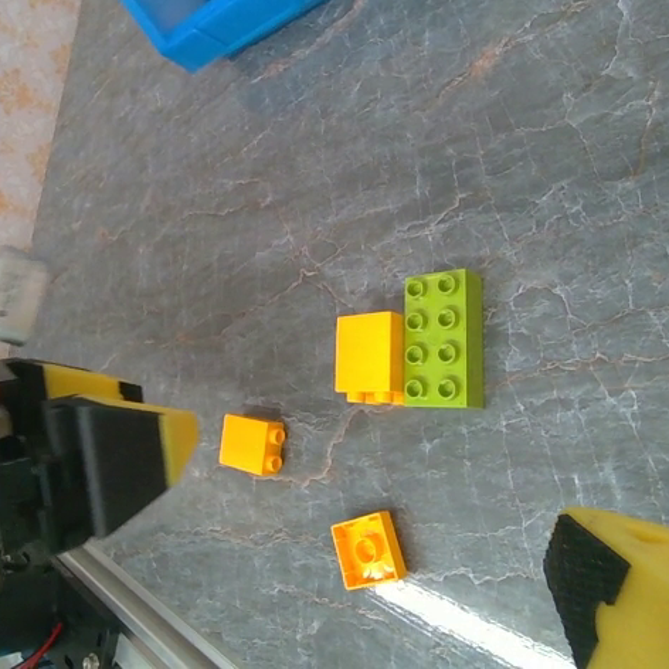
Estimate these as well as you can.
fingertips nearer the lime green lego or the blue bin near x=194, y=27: lime green lego
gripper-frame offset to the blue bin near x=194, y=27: left by 5.3 cm / up by 9.0 cm / forward by 36.3 cm
